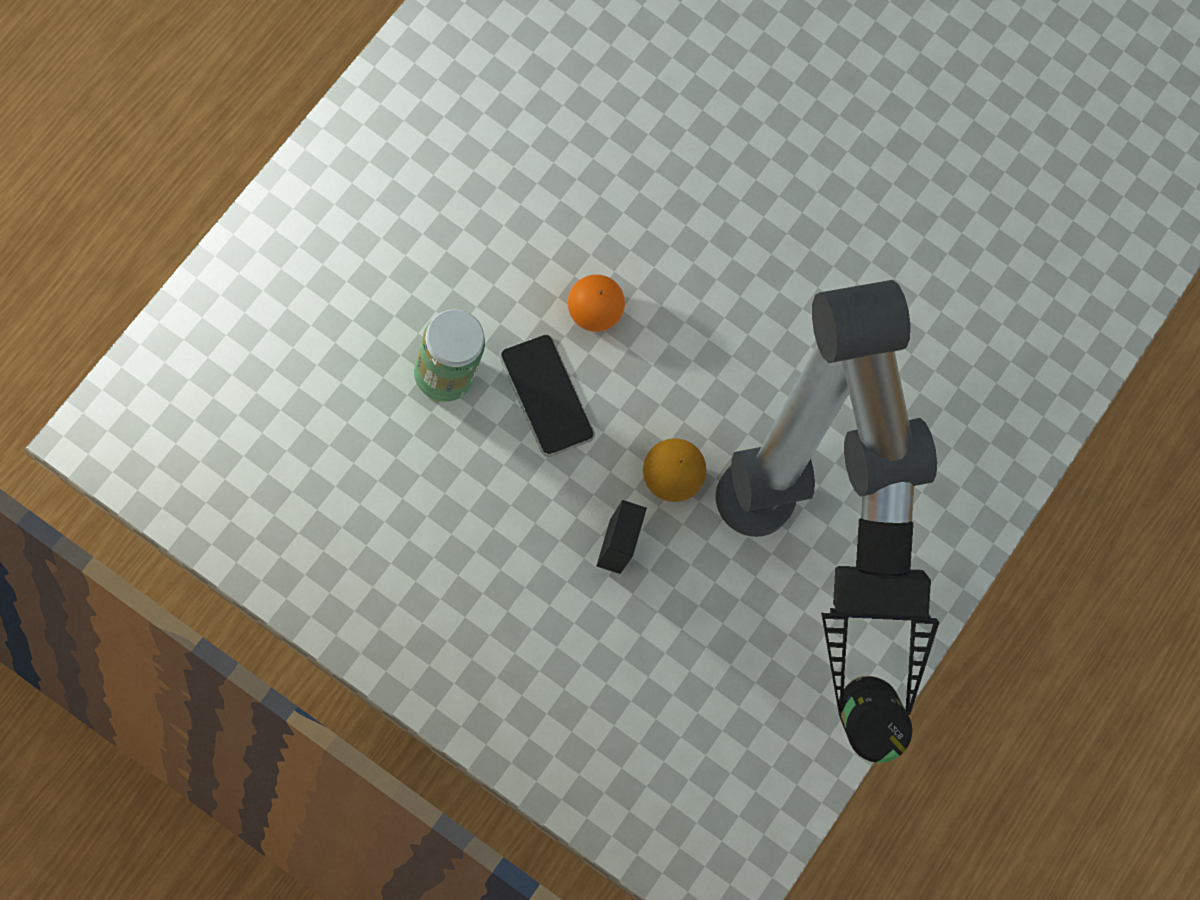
Estimate the distance that separates the phone at (547, 395) and the jar at (875, 719). Roughly is fine. Tell me briefly.
About 0.6 m, straight-line.
what is distance between the point at (753, 472) and the box at (621, 537)
Roughly is fine. Tell me briefly.
Roughly 0.2 m in a straight line.
Tell me the distance from the viewpoint to the phone at (547, 395). Roughly is fine. Answer in a sentence.
It's roughly 3.1 m from the lens.
Is the separation between the jar at (875, 719) and the camera under 2 m?
no
Depth to the point at (410, 152), please. Roughly is fine. Tell me briefly.
Depth: 3.1 m.
how far apart the point at (912, 622) and the point at (1148, 241)
Roughly is fine. Tell me briefly.
~0.8 m
I want to know how far the box at (621, 537) is from the camera. Roughly is fine. Answer in a sentence.
I'd say 2.9 m.
Range to the point at (296, 322)? Roughly is fine. Tell me briefly.
Close to 3.0 m.
